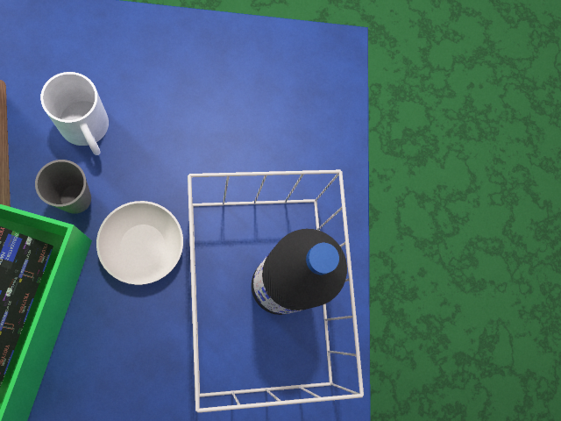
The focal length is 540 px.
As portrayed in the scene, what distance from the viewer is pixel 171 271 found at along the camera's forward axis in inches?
31.97

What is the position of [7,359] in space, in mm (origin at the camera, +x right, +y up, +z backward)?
(-360, -196, -716)

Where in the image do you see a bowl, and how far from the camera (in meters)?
[139,242], 0.811 meters

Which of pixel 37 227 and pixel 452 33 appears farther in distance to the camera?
pixel 452 33

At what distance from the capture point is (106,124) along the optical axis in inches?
32.80

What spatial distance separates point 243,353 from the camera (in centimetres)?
80.0

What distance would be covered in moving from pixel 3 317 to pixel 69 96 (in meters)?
0.33

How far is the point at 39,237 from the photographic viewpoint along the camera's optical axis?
2.602ft

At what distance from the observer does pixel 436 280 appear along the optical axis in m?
1.64

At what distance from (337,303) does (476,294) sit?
966 mm

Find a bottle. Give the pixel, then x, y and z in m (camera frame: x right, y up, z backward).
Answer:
(300, 273), at (0.020, -0.065, -0.559)

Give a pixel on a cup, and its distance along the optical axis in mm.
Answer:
(63, 186), 803 mm

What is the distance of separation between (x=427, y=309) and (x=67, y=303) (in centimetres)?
114.0

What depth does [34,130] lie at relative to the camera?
83.0cm

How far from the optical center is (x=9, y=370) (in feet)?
2.46

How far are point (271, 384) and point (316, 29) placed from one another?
590 millimetres

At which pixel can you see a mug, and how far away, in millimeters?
[73,104], 843 millimeters

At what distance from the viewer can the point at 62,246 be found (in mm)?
682

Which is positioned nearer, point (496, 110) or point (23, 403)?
point (23, 403)

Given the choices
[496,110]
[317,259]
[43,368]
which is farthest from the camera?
[496,110]

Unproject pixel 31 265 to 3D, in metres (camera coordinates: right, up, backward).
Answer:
(-0.335, -0.074, -0.733)
